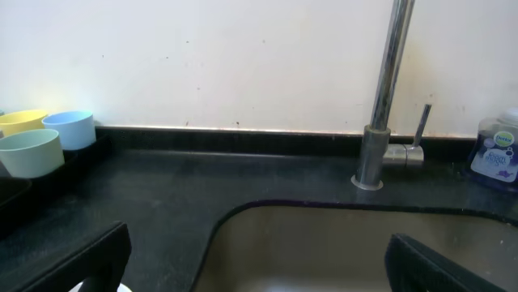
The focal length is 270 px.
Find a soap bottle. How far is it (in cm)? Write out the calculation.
Position in the image: (498, 154)
Opposite edges: (492, 117), (492, 186)
Apparent size = 186 - 117 = 69 px
Actual size ≈ 11.2 cm
Depth = focal length * actual size / apparent size = 270 * 11.2 / 69 = 43.8 cm
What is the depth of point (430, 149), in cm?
48.5
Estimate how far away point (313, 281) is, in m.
0.29
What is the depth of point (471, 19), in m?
0.41
